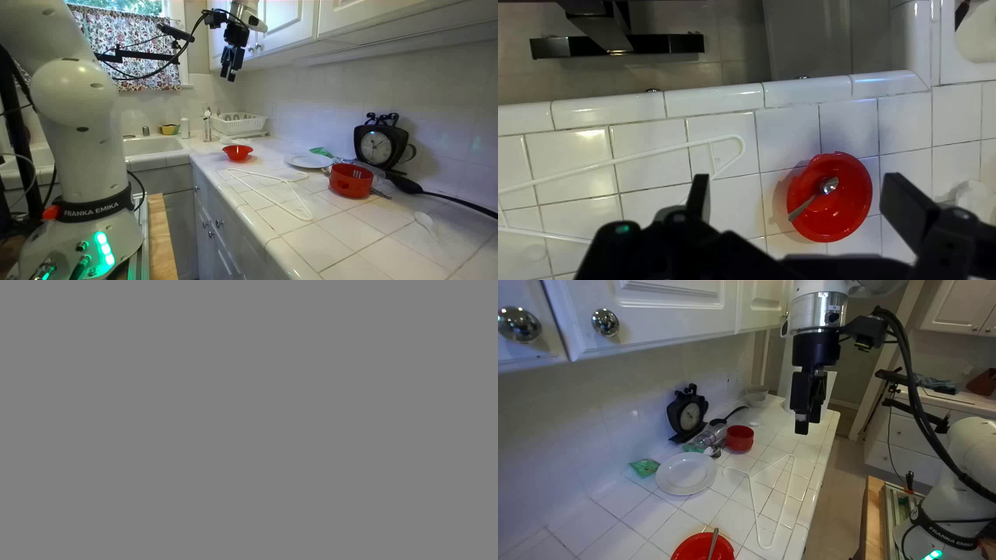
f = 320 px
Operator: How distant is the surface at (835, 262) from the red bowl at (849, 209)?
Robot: Approximately 48.0 centimetres.
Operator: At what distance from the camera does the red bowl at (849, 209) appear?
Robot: Approximately 54.5 centimetres.
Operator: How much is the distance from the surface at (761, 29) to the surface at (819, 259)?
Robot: Approximately 134.0 centimetres.
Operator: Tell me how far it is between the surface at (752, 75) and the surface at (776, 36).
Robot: Approximately 24.1 centimetres.
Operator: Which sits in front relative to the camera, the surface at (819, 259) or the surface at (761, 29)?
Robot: The surface at (819, 259).
